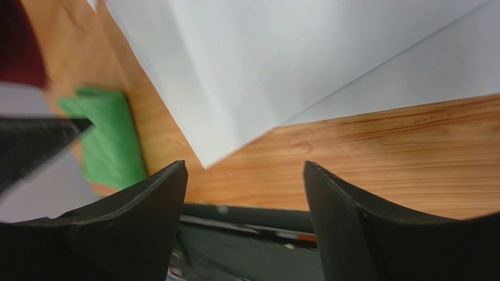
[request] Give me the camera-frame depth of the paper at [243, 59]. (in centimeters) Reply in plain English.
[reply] Somewhere near 19.0 centimetres.
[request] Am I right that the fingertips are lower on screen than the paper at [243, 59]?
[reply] Yes.
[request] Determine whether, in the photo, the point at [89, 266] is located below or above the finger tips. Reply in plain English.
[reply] The point at [89, 266] appears below the finger tips in the photo.
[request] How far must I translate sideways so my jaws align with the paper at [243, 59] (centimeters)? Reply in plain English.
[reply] Roughly 0.2 centimetres left for the paper at [243, 59].
